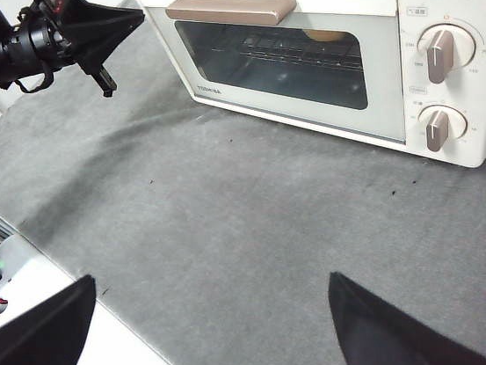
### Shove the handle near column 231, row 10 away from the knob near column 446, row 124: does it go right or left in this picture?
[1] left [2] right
[1] left

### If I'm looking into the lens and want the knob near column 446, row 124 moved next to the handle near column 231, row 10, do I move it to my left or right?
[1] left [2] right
[2] right

